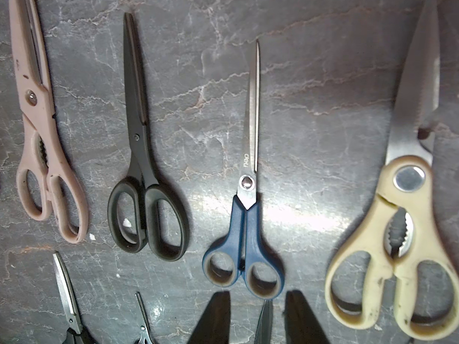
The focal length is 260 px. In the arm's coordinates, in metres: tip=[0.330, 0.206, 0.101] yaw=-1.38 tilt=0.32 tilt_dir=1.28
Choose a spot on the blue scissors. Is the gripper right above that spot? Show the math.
Blue scissors: pixel (241, 247)
Spot straight below the gripper: (291, 199)
Error right in the image ≈ -0.035 m
Error up in the image ≈ -0.041 m
Image right, in the arm's axes = (cos(yaw), sin(yaw)) = (cos(-1.38), sin(-1.38)) = (0.190, -0.982)
Image up, in the arm's axes = (-sin(yaw), cos(yaw)) = (0.982, 0.190)
Move = error right * image right + error up * image up = -0.035 * (0.190, -0.982) + (-0.041) * (0.982, 0.190) = (-0.047, 0.027) m
Goal = tip + move = (0.330, 0.206) + (-0.047, 0.027) = (0.283, 0.233) m
Length of the move = sqrt((-0.047)^2 + 0.027^2) = 0.054 m
Lined up (within 0.02 m)? 0.054 >= 0.02, so no
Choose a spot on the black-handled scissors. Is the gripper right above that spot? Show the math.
Black-handled scissors: pixel (141, 186)
Spot straight below the gripper: (291, 199)
Error right in the image ≈ -0.118 m
Error up in the image ≈ -0.003 m
Image right, in the arm's axes = (cos(yaw), sin(yaw)) = (cos(-1.38), sin(-1.38)) = (0.190, -0.982)
Image up, in the arm's axes = (-sin(yaw), cos(yaw)) = (0.982, 0.190)
Move = error right * image right + error up * image up = -0.118 * (0.190, -0.982) + (-0.003) * (0.982, 0.190) = (-0.025, 0.115) m
Goal = tip + move = (0.330, 0.206) + (-0.025, 0.115) = (0.305, 0.321) m
Length of the move = sqrt((-0.025)^2 + 0.115^2) = 0.118 m
Lined up (within 0.02 m)? 0.118 >= 0.02, so no
